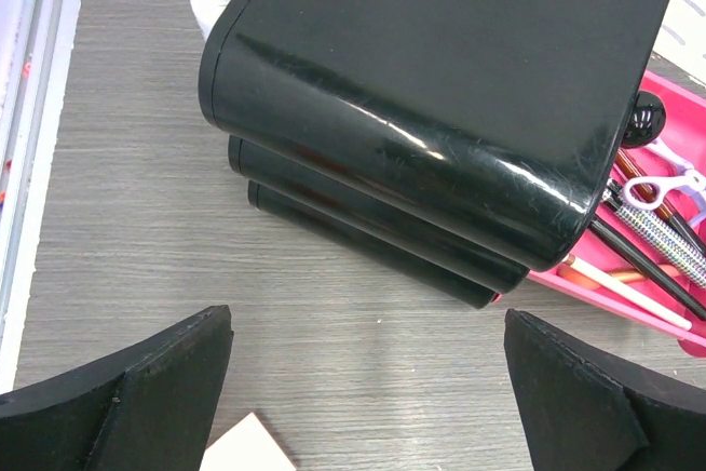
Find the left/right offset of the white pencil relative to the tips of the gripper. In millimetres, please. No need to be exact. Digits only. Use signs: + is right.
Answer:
137
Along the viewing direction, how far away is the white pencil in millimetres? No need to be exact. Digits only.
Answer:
296
